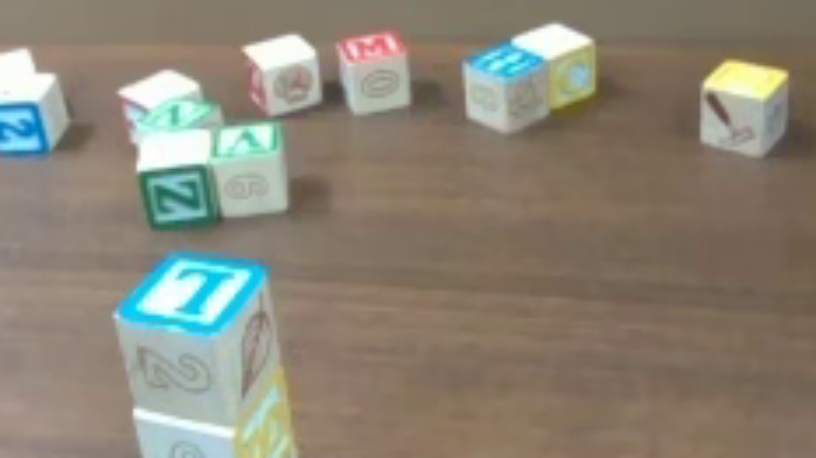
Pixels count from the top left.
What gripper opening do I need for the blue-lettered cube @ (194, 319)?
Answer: 4.0cm
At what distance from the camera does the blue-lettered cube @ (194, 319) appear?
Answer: 28.1cm
